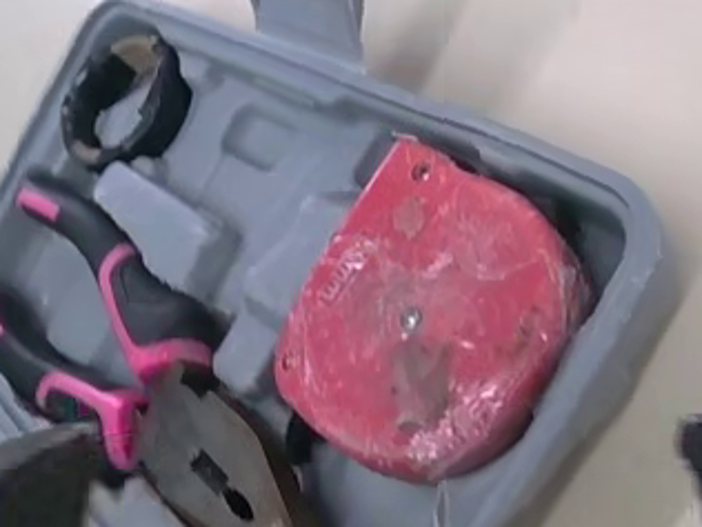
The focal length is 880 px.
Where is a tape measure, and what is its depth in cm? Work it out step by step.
Location: (432, 310)
Edge pixels: (357, 460), (506, 187)
Span in pixels = √((506 - 357)² + (460 - 187)²) = 311 px
Real span ≈ 5.6 cm
Depth = focal length · real span / span in pixels = 880 · 5.6 / 311 = 15.8 cm
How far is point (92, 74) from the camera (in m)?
0.26
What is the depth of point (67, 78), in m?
0.27
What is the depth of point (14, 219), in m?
0.28
